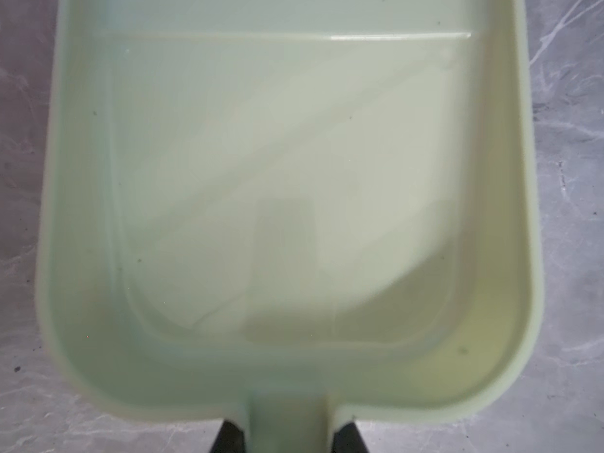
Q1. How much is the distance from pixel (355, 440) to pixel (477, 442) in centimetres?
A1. 13.9

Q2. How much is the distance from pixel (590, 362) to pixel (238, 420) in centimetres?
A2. 20.0

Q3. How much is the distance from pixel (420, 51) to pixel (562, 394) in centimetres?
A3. 18.3

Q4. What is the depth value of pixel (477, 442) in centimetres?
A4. 17.9

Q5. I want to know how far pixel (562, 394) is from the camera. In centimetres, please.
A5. 18.2

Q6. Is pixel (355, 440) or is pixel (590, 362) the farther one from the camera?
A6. pixel (590, 362)

